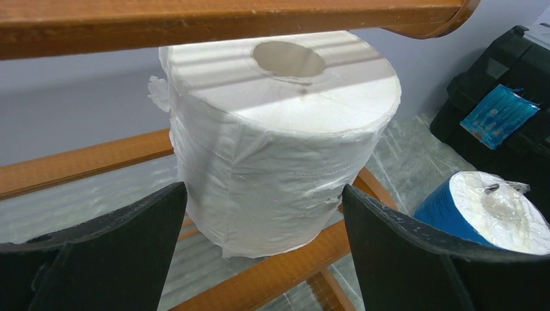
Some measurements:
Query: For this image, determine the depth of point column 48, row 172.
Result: 17.3 centimeters
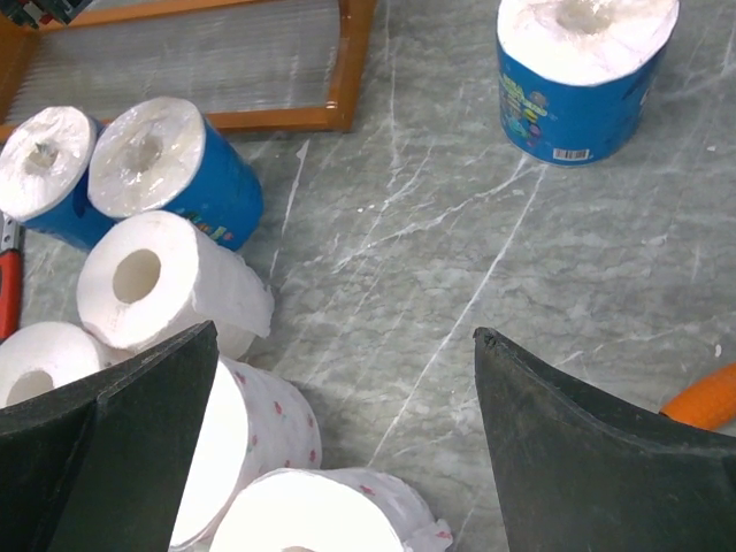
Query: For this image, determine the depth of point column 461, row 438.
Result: 35.1 centimeters
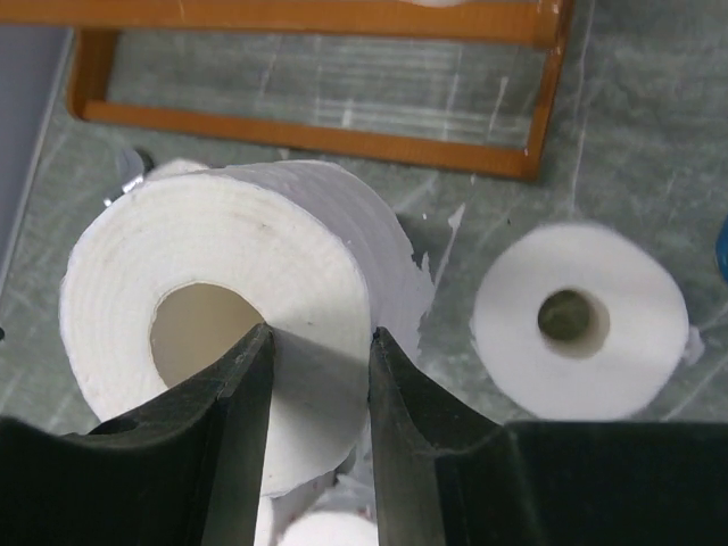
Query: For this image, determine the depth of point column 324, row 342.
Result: 13.8 centimeters
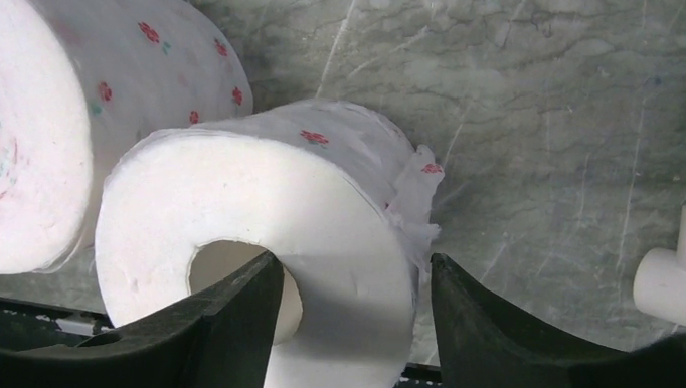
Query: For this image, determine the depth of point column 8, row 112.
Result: 14.3 centimeters
